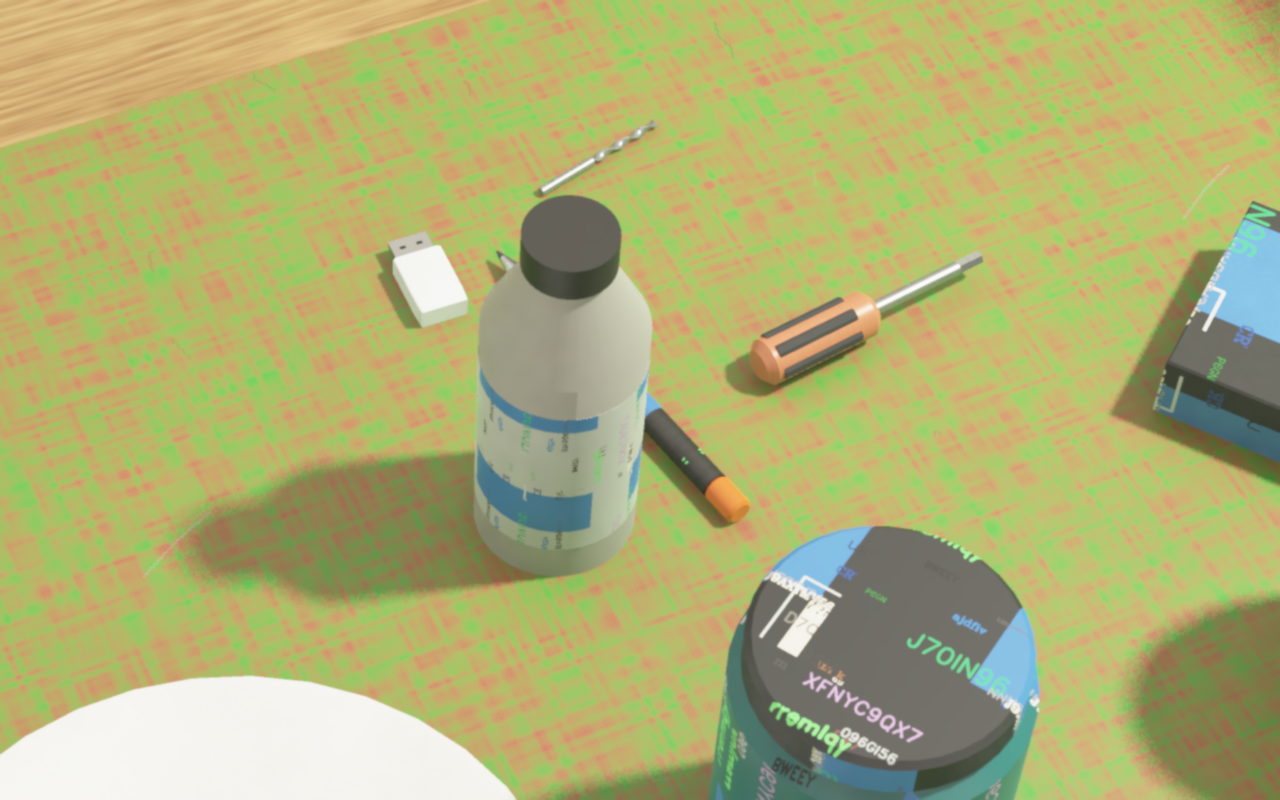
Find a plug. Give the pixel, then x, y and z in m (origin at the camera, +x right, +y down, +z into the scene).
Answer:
[427,280], at (-0.073, -0.041, 1.159)

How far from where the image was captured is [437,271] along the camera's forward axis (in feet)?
3.811

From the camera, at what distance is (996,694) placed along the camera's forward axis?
93.2 centimetres

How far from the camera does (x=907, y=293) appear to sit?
1.164m

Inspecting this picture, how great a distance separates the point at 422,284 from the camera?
1158 mm

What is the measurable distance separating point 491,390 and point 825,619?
0.491 feet

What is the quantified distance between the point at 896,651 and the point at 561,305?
0.499 ft

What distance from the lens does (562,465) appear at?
41.30 inches

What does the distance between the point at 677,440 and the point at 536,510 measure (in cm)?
7.2

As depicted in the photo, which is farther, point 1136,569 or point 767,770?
point 1136,569

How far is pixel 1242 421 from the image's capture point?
113.5cm

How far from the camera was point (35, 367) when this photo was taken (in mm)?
1137

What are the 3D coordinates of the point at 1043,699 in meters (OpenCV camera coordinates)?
(0.128, 0.095, 1.078)

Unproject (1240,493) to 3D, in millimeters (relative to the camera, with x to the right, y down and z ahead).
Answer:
(201, 31, 1133)

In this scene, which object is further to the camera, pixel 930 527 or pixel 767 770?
pixel 930 527

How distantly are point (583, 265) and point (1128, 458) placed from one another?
23.9 cm

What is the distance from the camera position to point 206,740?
103.6 centimetres

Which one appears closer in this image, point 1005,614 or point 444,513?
point 1005,614
